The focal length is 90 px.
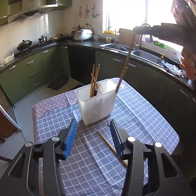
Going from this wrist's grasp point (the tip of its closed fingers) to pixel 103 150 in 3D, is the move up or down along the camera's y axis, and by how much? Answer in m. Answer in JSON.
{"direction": "down", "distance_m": 0.157}

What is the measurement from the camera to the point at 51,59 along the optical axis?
1.463m

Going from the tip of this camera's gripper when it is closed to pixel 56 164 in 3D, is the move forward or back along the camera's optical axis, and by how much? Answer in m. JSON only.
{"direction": "back", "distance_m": 0.082}

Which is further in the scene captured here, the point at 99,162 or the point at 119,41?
the point at 119,41

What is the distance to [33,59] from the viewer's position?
3.845ft

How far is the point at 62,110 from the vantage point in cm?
42.8

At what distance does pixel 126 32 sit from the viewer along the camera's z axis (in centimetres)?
111.1

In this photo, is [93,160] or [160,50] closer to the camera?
[93,160]

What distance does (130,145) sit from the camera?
0.073 metres

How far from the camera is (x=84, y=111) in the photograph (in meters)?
0.302

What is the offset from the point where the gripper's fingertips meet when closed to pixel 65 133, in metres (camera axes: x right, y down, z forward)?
(-0.026, 0.001, -0.042)

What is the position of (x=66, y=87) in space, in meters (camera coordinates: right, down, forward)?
(-0.605, -0.208, 1.695)

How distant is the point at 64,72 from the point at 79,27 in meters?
1.013

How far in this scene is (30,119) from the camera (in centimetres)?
112.3

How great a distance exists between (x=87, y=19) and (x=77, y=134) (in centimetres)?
192.0

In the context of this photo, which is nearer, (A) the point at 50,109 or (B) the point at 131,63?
(A) the point at 50,109

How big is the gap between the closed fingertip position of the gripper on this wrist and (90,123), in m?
0.252

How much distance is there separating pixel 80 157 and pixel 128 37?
58.82 inches

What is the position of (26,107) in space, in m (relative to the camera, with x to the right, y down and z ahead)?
(-1.241, 0.174, 1.267)

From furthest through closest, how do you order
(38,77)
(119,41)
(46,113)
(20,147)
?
1. (38,77)
2. (119,41)
3. (20,147)
4. (46,113)

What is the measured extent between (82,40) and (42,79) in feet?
3.409

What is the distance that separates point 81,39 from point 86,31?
0.201 m

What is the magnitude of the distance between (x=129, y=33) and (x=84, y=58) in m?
0.789

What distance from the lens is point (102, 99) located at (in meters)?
0.301

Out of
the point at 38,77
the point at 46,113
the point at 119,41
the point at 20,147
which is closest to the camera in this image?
the point at 46,113

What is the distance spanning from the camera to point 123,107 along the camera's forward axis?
453 millimetres

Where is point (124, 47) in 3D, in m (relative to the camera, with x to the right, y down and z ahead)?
(0.381, -0.712, 1.136)
